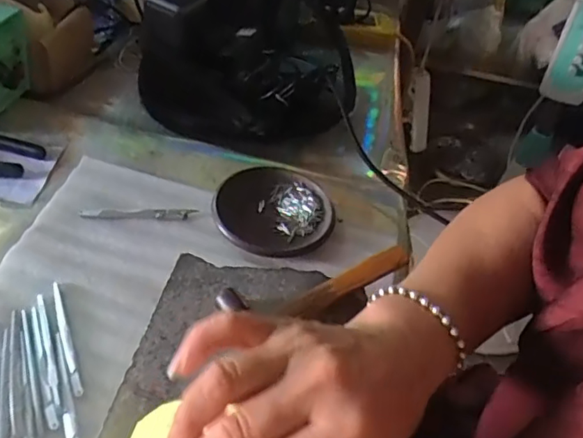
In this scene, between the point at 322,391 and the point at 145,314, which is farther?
the point at 145,314

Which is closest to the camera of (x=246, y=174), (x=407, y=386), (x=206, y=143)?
(x=407, y=386)

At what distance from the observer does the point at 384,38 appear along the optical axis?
0.820 meters

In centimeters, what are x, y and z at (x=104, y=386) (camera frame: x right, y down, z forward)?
(-13.7, 12.1, 39.7)

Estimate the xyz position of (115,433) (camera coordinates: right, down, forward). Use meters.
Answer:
(-0.104, 0.126, 0.321)

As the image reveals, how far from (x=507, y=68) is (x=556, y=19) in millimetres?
194

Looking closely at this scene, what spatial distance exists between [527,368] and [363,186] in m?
0.273

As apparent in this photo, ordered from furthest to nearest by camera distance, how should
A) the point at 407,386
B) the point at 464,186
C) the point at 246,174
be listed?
1. the point at 464,186
2. the point at 246,174
3. the point at 407,386

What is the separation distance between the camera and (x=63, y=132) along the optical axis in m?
0.576

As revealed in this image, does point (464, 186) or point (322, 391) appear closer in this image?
point (322, 391)

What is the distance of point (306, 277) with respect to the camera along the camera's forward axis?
41.8 cm

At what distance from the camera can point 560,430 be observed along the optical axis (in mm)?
264

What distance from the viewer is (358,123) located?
0.668 metres

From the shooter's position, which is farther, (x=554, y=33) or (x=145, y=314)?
(x=554, y=33)

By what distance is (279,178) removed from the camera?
21.76 inches

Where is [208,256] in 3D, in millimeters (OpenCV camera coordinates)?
(-75, 33, 490)

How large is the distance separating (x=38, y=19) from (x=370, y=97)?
1.363ft

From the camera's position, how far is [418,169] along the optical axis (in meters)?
1.415

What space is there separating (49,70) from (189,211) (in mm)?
266

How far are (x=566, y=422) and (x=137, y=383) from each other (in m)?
0.240

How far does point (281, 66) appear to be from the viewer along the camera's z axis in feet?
2.090

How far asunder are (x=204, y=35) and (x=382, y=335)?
46.7cm

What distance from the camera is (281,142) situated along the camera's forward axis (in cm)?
60.7
